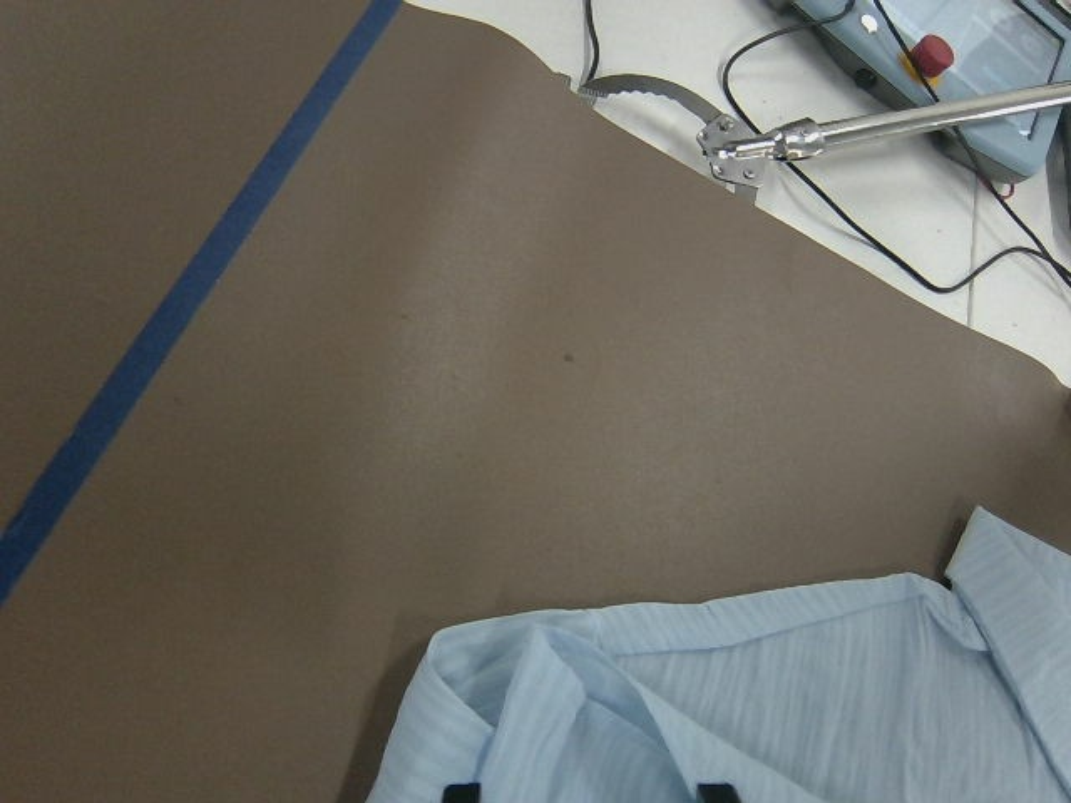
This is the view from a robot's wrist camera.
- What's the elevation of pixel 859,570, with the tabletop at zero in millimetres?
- Pixel 859,570 is 0mm above the tabletop.
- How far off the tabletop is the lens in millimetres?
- The lens's height over the tabletop is 233mm.
